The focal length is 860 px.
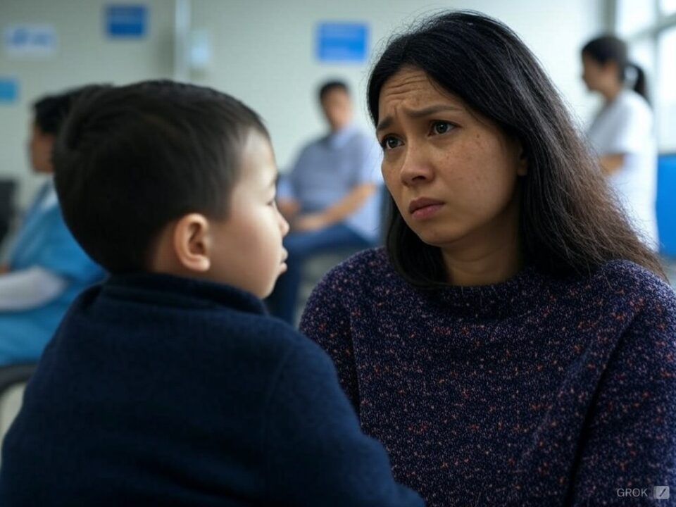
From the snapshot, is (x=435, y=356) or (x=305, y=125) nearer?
(x=435, y=356)

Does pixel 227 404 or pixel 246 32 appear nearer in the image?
pixel 227 404

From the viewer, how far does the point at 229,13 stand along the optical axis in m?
5.82

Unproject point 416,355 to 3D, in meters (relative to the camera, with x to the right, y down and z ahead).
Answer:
(0.10, 0.13, 1.10)

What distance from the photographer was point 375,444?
0.68m

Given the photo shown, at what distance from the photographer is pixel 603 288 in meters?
1.01

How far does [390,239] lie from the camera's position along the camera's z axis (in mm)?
1217

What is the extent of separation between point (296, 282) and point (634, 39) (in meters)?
3.13

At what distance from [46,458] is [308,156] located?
4.10m

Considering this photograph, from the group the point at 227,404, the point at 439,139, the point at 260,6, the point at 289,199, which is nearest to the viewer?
the point at 227,404

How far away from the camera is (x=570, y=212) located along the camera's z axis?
3.59 feet

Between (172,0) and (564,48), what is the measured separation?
2667 mm

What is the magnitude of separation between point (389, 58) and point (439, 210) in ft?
0.71

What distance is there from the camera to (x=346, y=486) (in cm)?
64

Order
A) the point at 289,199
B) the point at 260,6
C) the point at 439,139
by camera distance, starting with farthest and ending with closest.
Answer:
the point at 260,6 → the point at 289,199 → the point at 439,139

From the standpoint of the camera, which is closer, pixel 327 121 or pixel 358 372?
pixel 358 372

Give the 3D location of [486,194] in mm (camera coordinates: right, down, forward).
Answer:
(185, -74, 1081)

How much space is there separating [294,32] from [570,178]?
4.95 m

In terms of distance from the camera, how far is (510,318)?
1061 millimetres

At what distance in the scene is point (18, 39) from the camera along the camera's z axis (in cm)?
580

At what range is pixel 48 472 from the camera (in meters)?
0.67

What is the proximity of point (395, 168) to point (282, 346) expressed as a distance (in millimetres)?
499

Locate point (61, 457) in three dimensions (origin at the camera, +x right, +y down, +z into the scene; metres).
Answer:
(-0.21, 0.16, 0.67)
